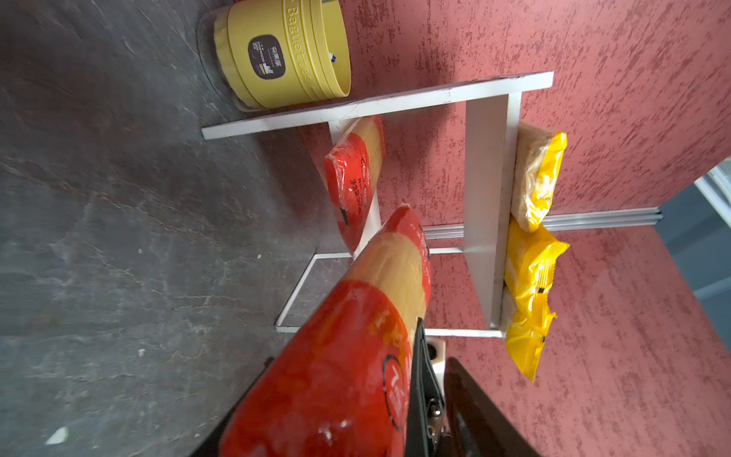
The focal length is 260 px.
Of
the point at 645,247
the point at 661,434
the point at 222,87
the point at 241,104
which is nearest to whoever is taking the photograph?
the point at 222,87

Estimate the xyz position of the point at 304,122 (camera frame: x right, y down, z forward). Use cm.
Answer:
(-6.0, -10.2, 26.9)

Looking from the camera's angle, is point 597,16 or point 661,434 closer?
point 597,16

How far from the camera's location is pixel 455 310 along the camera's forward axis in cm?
77.4

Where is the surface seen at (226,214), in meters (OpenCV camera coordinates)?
(-0.173, -0.015, 0.326)

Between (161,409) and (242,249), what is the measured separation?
0.574ft

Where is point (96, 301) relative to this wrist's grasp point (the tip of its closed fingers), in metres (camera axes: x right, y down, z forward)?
(-0.197, 0.000, 0.096)

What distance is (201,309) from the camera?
0.919ft

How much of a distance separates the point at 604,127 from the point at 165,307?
0.787m

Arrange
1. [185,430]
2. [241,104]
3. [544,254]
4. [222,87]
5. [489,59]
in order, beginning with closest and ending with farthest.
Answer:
[544,254], [185,430], [222,87], [241,104], [489,59]

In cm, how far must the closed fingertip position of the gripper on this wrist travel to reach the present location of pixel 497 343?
76.0

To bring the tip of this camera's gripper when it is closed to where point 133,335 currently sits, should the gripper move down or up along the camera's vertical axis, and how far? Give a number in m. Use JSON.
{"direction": "down", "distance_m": 0.033}

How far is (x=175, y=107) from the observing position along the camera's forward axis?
0.871 feet

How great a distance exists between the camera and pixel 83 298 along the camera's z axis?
183mm

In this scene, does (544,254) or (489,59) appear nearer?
(544,254)

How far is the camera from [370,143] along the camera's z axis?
295 millimetres

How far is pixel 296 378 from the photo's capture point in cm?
6.7

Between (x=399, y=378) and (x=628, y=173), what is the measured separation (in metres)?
0.866

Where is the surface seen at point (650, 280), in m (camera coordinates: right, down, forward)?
(0.789, 0.137, 0.702)

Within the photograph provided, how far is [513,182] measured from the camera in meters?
0.266

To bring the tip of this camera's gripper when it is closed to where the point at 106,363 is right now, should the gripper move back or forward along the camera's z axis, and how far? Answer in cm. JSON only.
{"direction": "forward", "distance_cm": 10.0}

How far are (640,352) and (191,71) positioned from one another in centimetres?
104.8

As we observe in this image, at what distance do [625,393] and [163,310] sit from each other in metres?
0.934

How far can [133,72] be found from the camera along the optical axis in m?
0.226

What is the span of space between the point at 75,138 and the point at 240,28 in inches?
7.29

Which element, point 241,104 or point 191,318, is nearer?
point 191,318

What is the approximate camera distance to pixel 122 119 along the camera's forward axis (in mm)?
215
